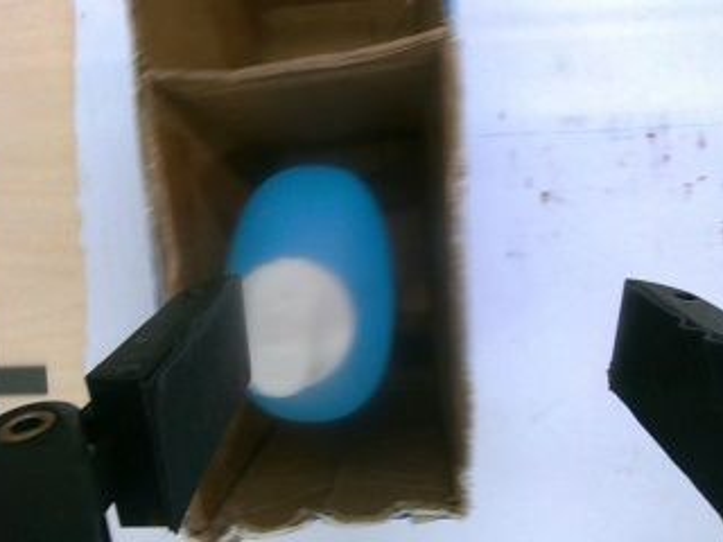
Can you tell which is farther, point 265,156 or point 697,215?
point 697,215

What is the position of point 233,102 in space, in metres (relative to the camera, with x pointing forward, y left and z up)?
(0.175, 0.045, 0.060)

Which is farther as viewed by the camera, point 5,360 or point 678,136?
point 5,360

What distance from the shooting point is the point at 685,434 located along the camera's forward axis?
77 mm

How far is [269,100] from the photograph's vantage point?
0.18m

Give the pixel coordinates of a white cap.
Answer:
(312, 296)

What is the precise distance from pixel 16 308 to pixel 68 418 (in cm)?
35.7

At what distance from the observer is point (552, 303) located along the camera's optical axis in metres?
0.31

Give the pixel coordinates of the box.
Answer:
(432, 170)

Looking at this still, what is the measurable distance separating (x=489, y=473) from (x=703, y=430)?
0.27m

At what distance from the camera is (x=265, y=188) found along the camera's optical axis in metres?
0.16

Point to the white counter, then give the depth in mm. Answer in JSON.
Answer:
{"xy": [633, 116], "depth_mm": 300}

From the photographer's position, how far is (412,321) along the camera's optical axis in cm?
31.0

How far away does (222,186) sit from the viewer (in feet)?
0.69

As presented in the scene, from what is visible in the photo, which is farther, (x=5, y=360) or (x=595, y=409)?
(x=5, y=360)

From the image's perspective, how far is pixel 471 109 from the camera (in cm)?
30.7

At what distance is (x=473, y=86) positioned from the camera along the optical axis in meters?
0.31

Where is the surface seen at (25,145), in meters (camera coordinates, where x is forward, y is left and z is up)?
(0.347, 0.232, 0.087)

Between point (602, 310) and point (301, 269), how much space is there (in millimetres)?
241

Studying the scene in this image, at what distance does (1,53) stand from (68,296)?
0.17 m
